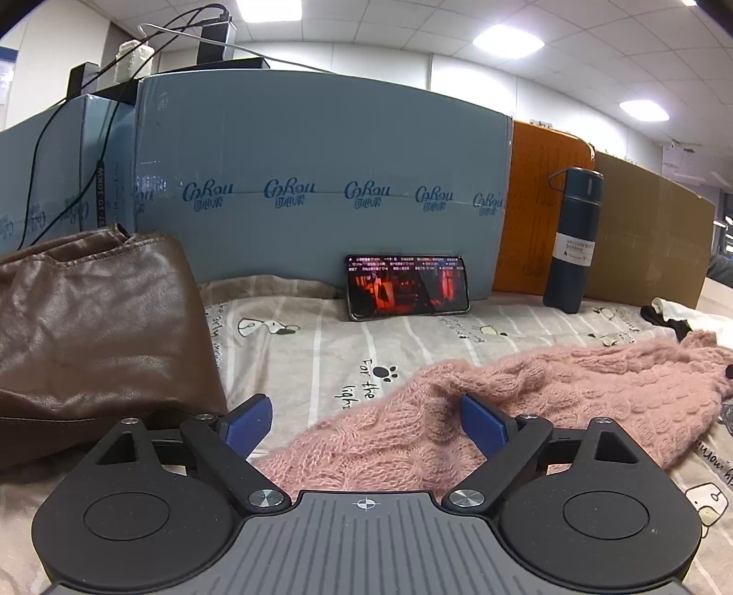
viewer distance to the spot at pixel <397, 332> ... 0.32 metres
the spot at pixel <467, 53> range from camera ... 2.91 metres
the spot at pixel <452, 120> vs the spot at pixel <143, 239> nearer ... the spot at pixel <143, 239>
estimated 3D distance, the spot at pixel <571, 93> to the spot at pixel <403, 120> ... 4.72 metres
